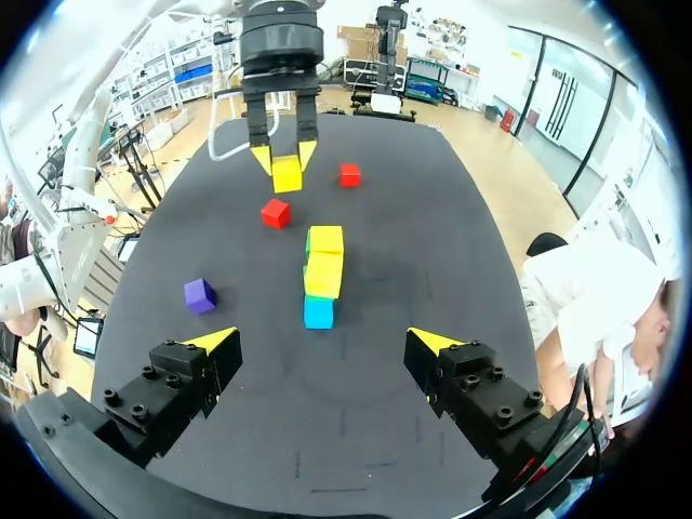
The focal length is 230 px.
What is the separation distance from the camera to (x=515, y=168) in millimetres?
2045

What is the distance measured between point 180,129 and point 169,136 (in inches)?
9.70

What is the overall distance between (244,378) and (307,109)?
297mm

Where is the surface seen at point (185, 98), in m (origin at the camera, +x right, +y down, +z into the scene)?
(-2.808, -2.942, 2.981)

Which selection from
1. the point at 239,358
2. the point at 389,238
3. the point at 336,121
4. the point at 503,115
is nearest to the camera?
the point at 239,358

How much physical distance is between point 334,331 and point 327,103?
10.478 ft

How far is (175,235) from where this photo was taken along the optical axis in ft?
1.063

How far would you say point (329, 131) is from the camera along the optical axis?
522mm

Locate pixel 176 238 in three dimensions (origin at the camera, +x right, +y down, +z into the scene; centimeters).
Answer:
(-25.9, -2.2, 32.0)

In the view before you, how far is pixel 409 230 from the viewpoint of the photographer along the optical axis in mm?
341

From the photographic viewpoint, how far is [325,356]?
234mm

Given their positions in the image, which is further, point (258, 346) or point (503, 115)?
point (503, 115)

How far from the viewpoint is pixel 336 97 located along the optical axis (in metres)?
2.804

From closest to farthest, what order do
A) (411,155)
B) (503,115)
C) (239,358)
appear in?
(239,358) → (411,155) → (503,115)

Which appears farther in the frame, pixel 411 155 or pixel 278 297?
pixel 411 155

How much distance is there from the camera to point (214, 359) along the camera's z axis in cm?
7.3

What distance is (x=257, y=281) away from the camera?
0.930 feet

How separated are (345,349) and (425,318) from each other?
0.351 ft

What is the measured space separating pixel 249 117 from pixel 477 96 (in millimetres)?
5194

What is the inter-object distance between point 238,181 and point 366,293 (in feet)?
1.035

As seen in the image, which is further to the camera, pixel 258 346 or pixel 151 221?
pixel 151 221

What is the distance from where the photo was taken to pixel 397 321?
0.258 meters

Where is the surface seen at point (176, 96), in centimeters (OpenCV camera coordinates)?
(-276.0, -276.9, 265.9)
